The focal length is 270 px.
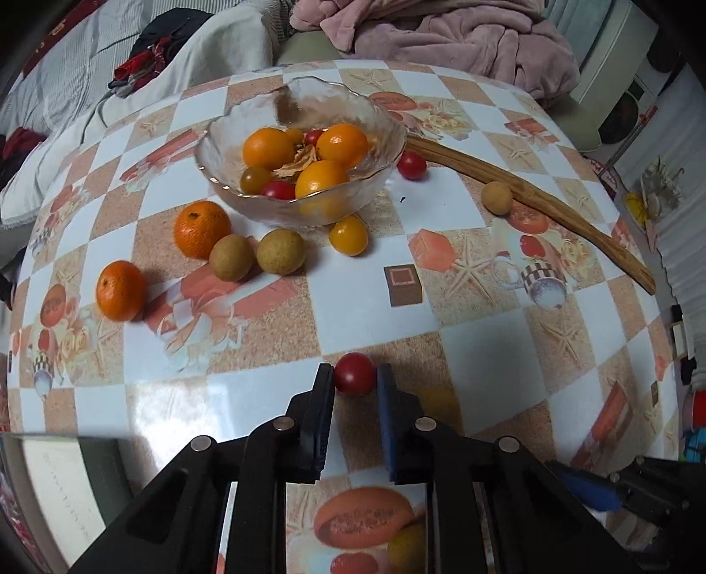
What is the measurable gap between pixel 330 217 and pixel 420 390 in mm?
105

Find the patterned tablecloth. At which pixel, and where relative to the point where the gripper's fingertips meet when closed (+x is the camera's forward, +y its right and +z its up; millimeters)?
(366,309), offset (19, 6, 30)

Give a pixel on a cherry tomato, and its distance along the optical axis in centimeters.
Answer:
(354, 373), 11.4 centimeters

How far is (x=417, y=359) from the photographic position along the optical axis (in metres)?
0.141

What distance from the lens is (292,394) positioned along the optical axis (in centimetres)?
13.0

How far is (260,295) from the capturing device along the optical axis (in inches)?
5.80

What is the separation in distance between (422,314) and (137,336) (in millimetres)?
178

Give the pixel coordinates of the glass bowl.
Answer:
[302,146]

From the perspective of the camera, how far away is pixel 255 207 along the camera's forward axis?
0.417ft

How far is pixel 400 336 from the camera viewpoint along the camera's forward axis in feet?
0.476

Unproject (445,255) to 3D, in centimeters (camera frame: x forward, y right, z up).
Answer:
(16.5, 5.7, 2.9)

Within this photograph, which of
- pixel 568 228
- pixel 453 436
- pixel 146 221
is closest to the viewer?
pixel 453 436

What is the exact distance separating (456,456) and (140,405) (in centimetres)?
16.7

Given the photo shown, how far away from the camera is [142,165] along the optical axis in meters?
0.181

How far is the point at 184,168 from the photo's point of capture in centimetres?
17.9

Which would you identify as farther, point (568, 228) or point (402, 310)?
point (568, 228)

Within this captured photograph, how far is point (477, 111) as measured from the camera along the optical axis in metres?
0.238

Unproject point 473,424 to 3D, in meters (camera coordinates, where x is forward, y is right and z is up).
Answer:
(0.130, 0.065, -0.068)

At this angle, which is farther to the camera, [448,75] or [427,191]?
[448,75]

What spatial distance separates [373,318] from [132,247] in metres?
0.186
